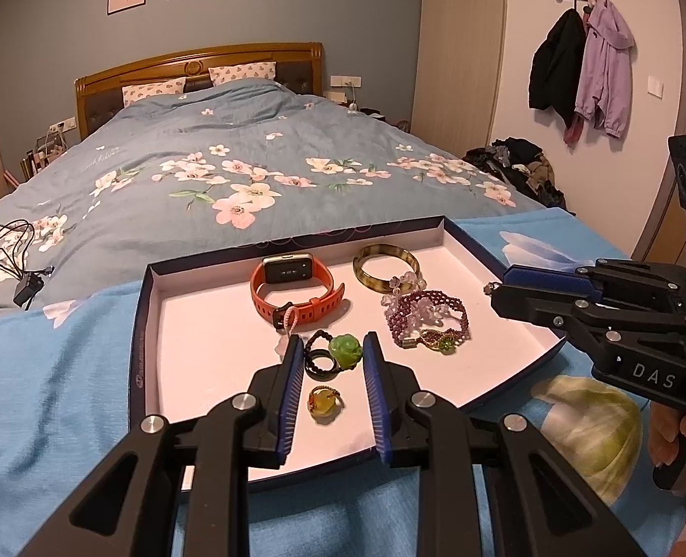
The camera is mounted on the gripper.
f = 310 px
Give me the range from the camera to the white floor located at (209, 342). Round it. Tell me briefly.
It's 21 cm away.
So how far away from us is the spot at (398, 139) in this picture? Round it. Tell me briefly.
104 cm or so.
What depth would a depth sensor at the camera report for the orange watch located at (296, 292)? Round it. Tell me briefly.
The camera is 25 cm from the orange watch located at (296, 292).
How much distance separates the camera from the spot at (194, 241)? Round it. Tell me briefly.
Estimated at 40 cm.
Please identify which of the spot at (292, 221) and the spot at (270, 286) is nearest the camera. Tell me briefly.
That's the spot at (270, 286).
